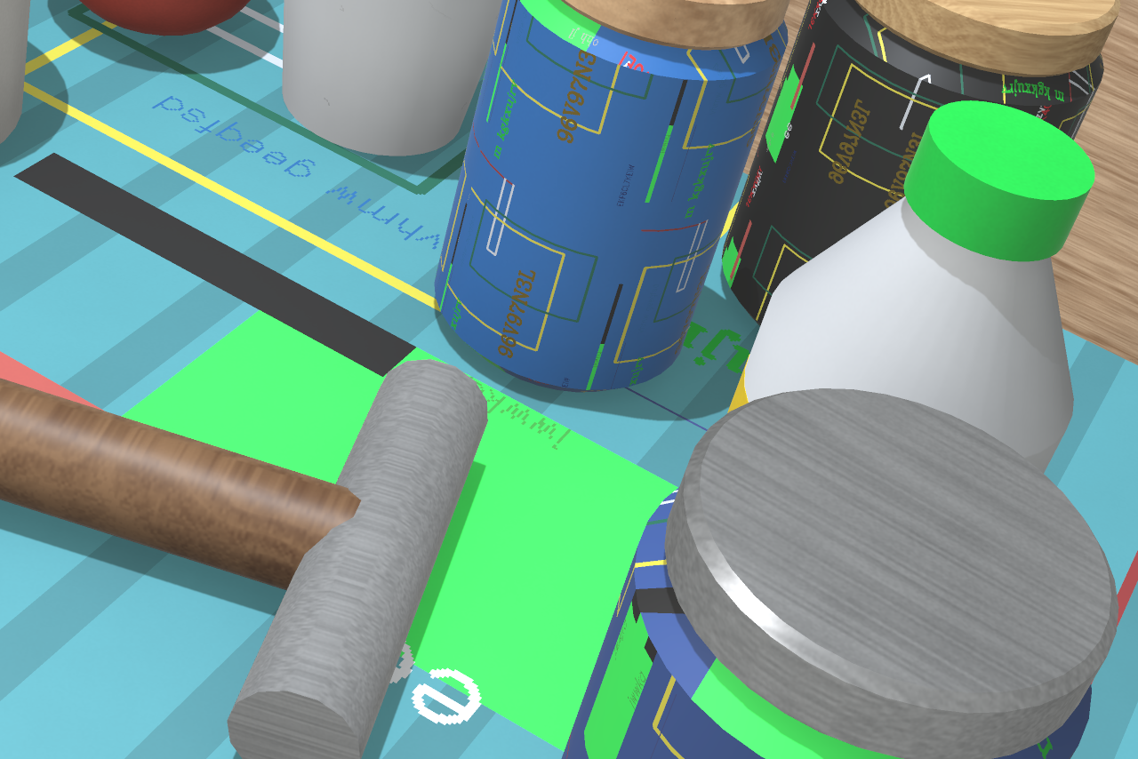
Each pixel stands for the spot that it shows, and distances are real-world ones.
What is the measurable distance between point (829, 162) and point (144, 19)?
0.668 feet

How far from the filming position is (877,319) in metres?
0.350

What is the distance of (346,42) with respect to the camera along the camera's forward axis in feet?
1.799

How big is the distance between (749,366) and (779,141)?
0.161 metres

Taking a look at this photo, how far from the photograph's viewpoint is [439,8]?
0.539m

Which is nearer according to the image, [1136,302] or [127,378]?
[127,378]

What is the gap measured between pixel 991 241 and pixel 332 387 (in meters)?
0.201

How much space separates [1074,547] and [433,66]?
0.291m

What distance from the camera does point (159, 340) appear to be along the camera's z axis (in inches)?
19.25

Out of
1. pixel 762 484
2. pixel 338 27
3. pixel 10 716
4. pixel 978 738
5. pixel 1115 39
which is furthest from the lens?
pixel 1115 39

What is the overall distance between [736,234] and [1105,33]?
0.372 ft

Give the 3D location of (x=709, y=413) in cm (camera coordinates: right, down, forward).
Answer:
(3.7, 0.9, 51.8)

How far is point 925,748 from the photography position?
0.287m

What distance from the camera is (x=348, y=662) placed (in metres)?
0.389

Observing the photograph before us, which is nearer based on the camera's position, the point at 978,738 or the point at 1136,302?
the point at 978,738

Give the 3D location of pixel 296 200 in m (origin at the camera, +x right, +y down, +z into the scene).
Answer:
(-0.075, -0.049, 0.548)

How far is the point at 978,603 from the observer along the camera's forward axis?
0.977 feet

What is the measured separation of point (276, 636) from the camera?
39.5cm

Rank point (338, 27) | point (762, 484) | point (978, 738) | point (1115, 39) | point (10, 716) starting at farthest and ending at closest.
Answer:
point (1115, 39) > point (338, 27) > point (10, 716) > point (762, 484) > point (978, 738)

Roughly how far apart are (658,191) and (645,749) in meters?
0.187

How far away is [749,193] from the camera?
544mm

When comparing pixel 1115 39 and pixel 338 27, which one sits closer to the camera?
pixel 338 27

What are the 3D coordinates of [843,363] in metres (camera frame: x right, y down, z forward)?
(0.048, -0.003, 0.353)
